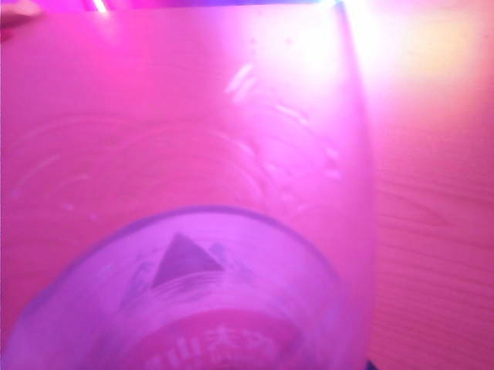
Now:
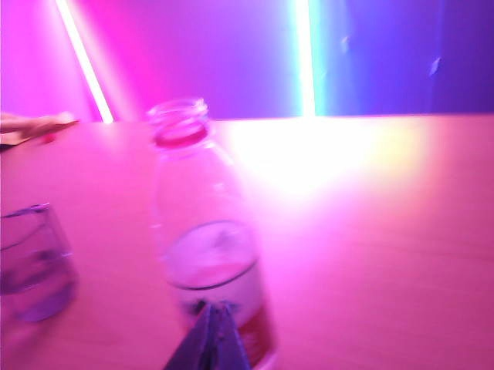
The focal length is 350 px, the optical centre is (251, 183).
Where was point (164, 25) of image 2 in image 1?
out of view
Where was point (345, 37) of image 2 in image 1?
out of view
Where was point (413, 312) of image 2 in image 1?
out of view
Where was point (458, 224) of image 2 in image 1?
out of view
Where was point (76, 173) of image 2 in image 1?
[25, 89]
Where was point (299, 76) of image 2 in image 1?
out of view
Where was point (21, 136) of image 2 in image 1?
out of view
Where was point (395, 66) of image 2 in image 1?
out of view
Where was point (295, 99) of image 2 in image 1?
out of view
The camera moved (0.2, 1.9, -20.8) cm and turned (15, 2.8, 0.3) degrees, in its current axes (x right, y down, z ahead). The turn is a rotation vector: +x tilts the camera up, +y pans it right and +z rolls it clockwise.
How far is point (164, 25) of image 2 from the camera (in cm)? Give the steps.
In image 1: out of view, so can't triangulate
Depth by eye ≈ 211.4 cm
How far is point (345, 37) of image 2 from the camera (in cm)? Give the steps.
In image 1: out of view, so can't triangulate
Depth by eye ≈ 175.2 cm
